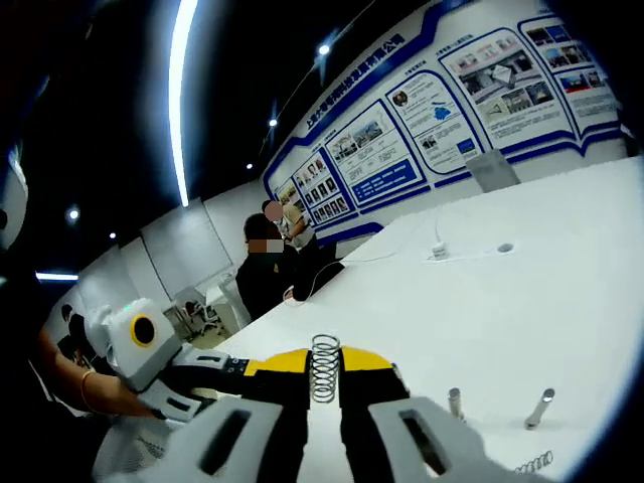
Prompt: Based on this photo, what's the distance between pixel (x=351, y=310) and pixel (x=350, y=233) in meters? Reply in plain English.
Response: It's about 3.116 meters.

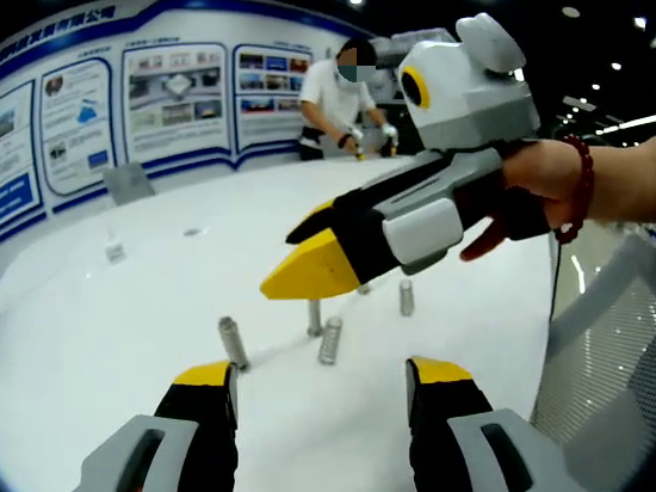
Prompt: Based on this photo, what's the distance between pixel (x=435, y=55) and pixel (x=466, y=237) in meters? Reply in plain English.
Response: It's about 0.422 meters.

